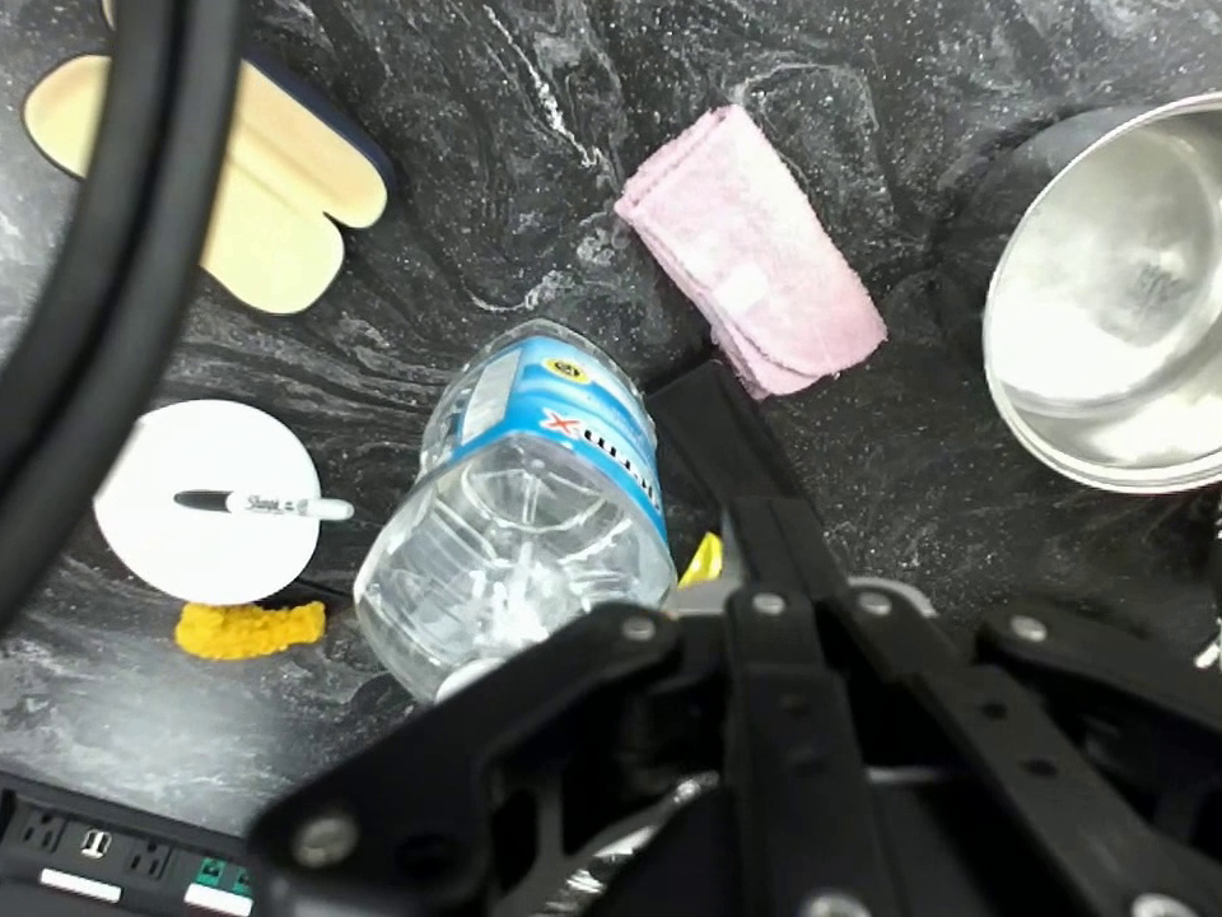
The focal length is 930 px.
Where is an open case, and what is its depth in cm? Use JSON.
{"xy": [281, 222], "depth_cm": 47.3}
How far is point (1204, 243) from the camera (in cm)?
48.7
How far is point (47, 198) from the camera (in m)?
0.482
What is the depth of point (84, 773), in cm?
63.4
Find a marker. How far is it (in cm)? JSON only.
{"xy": [262, 502], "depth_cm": 49.8}
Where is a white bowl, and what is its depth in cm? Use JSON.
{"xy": [205, 562], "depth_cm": 52.3}
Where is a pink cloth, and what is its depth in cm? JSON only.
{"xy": [752, 256], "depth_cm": 47.4}
